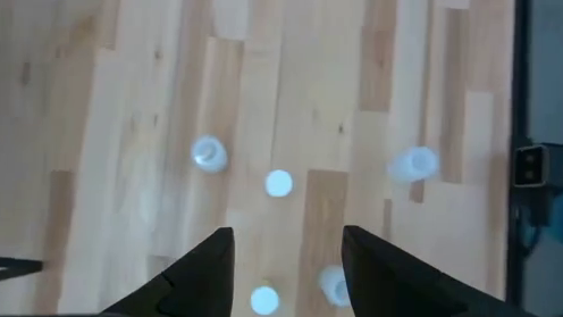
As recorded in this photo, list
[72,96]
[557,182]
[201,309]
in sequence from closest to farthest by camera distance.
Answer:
[201,309] → [557,182] → [72,96]

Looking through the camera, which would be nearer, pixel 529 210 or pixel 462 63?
pixel 529 210

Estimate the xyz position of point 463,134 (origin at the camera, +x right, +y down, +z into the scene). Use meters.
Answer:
(0.211, -0.027, 0.445)

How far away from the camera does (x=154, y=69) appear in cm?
43.1

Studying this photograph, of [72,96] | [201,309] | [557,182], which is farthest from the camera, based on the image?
[72,96]

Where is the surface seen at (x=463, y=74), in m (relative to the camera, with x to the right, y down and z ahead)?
(0.214, -0.099, 0.456)

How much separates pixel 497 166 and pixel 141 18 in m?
0.46

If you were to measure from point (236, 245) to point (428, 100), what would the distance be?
280 millimetres

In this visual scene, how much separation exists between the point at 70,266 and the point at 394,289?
41.8 centimetres

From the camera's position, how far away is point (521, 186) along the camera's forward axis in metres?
0.42

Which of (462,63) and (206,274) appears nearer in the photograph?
(206,274)

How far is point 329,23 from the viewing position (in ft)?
1.49

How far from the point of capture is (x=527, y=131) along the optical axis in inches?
17.62

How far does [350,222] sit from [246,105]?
179 mm

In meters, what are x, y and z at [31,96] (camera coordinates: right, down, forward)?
(-0.297, -0.074, 0.416)

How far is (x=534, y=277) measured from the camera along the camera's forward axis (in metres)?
0.43

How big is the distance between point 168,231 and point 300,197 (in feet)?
0.51

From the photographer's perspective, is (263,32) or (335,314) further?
(263,32)

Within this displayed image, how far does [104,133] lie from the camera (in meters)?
0.41

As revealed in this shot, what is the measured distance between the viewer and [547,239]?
412mm

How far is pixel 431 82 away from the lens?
452 mm

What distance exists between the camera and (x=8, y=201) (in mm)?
395

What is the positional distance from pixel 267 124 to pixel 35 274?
1.026 feet
